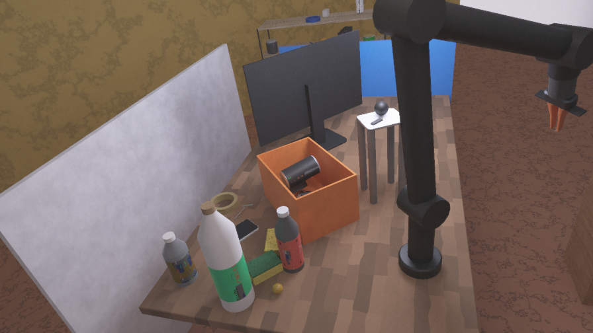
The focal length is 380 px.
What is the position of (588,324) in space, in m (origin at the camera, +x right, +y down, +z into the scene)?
(1.214, 0.656, 1.560)

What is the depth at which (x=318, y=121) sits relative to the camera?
1535mm

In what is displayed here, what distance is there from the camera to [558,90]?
868 mm

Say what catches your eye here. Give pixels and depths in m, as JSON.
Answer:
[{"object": "sponge", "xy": [264, 267], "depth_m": 1.014}, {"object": "bottle", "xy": [288, 242], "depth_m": 0.966}]

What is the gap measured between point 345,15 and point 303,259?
212.6cm

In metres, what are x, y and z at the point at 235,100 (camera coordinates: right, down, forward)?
(-0.351, -0.385, 2.175)

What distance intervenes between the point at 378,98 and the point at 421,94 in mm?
1280

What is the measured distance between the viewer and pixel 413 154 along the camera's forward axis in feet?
2.538

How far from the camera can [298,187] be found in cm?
124.6

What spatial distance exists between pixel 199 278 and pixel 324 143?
30.71 inches

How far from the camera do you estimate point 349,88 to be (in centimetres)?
159.5

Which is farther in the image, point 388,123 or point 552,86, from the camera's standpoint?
point 388,123

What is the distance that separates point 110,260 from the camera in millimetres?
1315

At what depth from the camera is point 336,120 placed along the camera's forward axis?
178.4cm

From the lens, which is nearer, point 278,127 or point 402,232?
point 402,232

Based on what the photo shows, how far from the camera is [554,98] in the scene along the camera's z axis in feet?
2.920

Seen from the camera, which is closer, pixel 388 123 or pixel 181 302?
pixel 181 302

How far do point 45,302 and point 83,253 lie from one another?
1213 millimetres
